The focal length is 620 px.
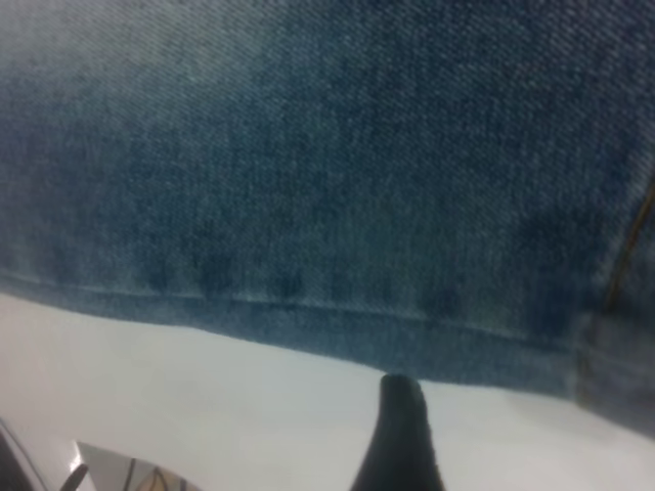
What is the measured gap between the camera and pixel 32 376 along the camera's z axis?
0.726 ft

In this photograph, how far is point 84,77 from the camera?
137 millimetres

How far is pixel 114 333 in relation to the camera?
0.189 metres

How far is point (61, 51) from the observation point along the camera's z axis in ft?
0.450

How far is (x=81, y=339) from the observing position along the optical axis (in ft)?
0.647

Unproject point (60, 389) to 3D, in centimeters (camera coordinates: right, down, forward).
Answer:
(-9.1, 4.8, 21.8)

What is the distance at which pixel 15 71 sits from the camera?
0.476ft

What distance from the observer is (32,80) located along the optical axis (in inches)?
5.68

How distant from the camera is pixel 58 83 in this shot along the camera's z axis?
141 millimetres

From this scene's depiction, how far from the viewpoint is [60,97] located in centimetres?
14.3
